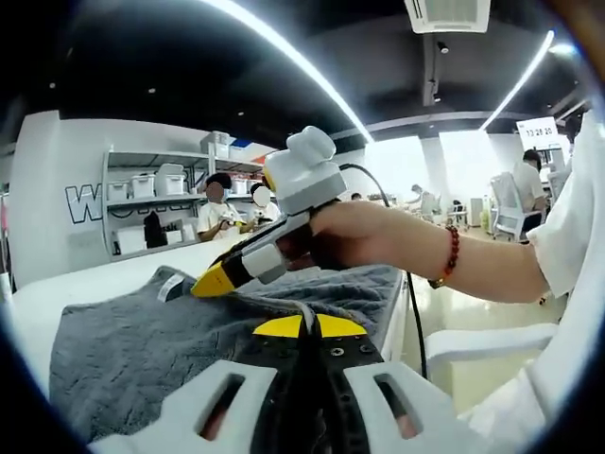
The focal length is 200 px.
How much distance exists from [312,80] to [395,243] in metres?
3.39

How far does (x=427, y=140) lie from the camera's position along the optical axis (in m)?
4.41

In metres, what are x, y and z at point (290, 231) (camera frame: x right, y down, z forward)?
(-0.013, 0.004, 0.169)

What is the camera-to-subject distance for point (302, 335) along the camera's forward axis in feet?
0.30

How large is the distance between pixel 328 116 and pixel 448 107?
3.02 metres

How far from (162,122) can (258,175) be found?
2.24 metres

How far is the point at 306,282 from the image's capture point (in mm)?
268

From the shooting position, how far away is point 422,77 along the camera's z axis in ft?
7.75

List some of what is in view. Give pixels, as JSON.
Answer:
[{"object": "hanging sign", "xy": [536, 131]}]

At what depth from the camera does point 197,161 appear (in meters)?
2.49

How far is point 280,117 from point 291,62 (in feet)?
5.29

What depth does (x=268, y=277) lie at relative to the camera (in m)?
0.18

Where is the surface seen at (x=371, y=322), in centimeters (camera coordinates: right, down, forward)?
(5.6, 8.0, 14.7)

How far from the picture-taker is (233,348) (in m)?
0.12

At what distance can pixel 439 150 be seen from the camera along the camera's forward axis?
427.5 centimetres

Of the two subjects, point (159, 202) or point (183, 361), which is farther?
point (159, 202)

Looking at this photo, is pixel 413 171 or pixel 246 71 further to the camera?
pixel 413 171

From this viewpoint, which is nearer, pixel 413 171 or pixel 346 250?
pixel 346 250
